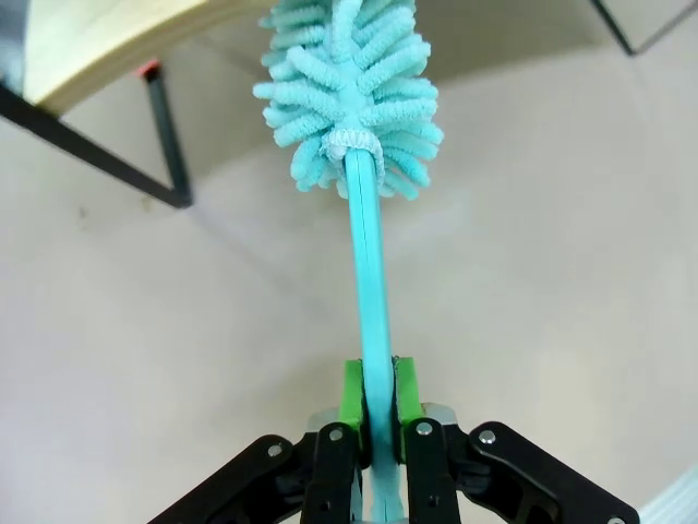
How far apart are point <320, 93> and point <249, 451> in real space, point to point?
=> ~11.4 cm.
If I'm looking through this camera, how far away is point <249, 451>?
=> ~9.5 cm.
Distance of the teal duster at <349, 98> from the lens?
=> ~13.0 cm.
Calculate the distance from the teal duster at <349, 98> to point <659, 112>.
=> ~32.2 cm.
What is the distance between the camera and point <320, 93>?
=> ~12.7 cm.
